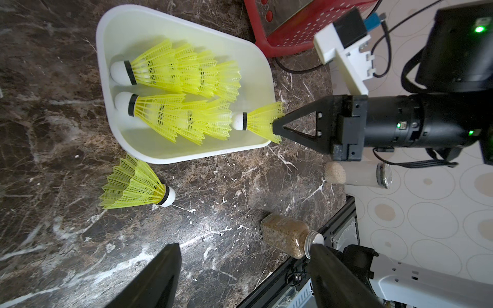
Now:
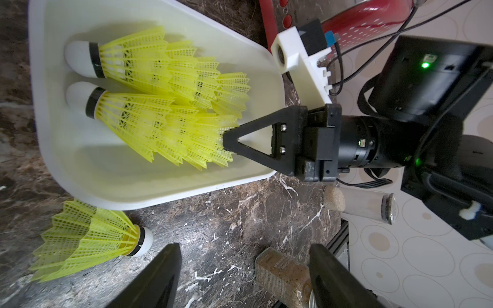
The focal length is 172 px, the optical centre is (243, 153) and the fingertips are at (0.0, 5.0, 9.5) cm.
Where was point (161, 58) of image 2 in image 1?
[172, 62]
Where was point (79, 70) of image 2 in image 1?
[120, 82]
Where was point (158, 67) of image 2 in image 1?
[171, 68]
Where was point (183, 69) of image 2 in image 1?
[189, 68]
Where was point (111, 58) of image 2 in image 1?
[139, 69]
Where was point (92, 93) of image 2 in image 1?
[130, 99]
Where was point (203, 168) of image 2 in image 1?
[209, 142]
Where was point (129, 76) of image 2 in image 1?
[152, 79]
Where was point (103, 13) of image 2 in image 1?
[132, 37]
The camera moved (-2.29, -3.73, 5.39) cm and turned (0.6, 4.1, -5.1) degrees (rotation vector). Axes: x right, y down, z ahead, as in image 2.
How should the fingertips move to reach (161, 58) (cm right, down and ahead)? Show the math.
In image 1: (172, 62)
Lens distortion: small
Without the rotation = (172, 62) rotated by (-0.6, -4.1, 5.1) degrees = (166, 55)
Disparity in x = 166 - 161 = 5 px, too small to triangulate
Depth: about 16.0 cm
Right of the camera: about -7.7 cm
Down from the camera: about -8.3 cm
Offset = (right, down, depth) - fingertips = (-7.7, -8.3, 16.0) - (0.0, 5.0, 9.5) = (-7.7, -13.3, 6.5) cm
Is that point where the fingertips would close? no
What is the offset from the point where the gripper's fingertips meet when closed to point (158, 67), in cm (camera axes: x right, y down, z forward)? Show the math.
In image 1: (171, 68)
Lens distortion: small, but non-square pixels can throw off triangulation
Depth: about 16.0 cm
Right of the camera: about -7.9 cm
Down from the camera: about -7.5 cm
Offset = (right, down, depth) - fingertips = (-7.9, -7.5, 16.0) - (0.0, 5.0, 9.5) = (-7.9, -12.5, 6.5) cm
Is that point where the fingertips would close? no
